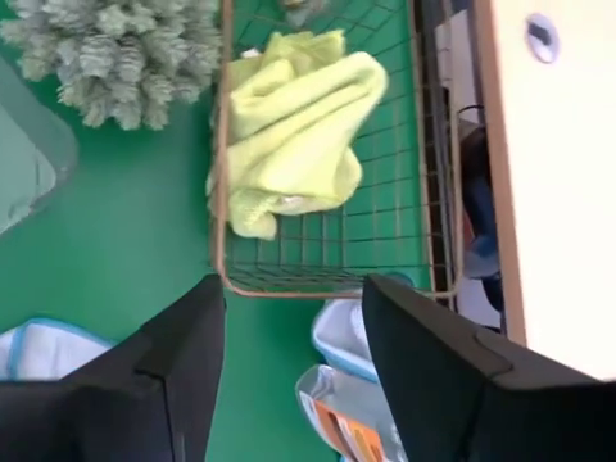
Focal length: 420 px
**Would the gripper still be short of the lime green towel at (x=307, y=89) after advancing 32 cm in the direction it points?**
no

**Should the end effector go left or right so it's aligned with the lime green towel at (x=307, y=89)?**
right

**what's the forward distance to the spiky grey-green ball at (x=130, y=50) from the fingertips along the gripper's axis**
~19.6 cm

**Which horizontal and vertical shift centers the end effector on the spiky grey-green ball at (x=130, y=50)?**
left by 9.1 cm / up by 7.2 cm

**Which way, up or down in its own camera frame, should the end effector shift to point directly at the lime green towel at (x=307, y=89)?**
up

